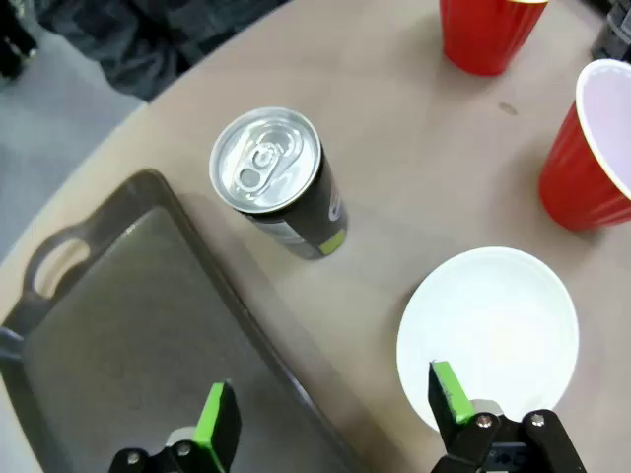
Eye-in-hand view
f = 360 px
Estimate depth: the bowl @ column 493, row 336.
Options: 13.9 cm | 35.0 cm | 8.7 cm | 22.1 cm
22.1 cm
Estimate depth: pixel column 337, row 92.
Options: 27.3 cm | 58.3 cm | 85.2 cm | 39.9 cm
27.3 cm
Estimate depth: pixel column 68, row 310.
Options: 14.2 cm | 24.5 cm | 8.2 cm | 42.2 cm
24.5 cm
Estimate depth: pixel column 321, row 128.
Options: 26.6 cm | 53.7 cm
26.6 cm
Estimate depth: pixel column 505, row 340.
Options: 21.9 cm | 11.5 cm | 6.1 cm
21.9 cm
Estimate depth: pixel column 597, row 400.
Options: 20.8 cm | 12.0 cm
20.8 cm
